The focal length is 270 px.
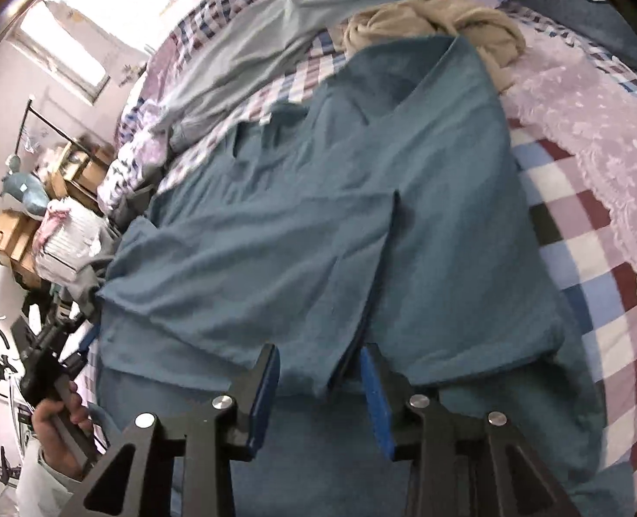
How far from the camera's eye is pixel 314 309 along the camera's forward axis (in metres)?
0.152

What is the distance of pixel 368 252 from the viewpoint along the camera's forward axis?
0.459 feet

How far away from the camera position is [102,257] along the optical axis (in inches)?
15.72

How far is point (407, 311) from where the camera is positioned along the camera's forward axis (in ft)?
0.390

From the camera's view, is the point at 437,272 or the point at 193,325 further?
the point at 193,325

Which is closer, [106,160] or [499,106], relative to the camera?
[499,106]

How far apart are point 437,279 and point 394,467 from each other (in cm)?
9.1

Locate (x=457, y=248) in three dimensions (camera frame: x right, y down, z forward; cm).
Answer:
(6.7, -0.6, 11.7)

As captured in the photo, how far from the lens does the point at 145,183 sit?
513 mm

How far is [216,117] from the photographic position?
50.0cm

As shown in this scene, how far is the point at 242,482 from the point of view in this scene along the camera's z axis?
119mm

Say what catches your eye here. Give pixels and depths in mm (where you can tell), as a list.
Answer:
- pale sleeve (37,502)
- teal shirt (325,207): 171 mm

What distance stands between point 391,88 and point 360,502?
29.0 cm

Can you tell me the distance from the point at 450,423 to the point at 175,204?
1.388 ft

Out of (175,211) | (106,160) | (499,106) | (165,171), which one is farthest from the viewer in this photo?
(106,160)

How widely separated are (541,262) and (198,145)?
57.9 centimetres

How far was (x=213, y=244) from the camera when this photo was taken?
0.704 feet

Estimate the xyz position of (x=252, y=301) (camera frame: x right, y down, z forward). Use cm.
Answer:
(-4.4, 2.8, 17.2)
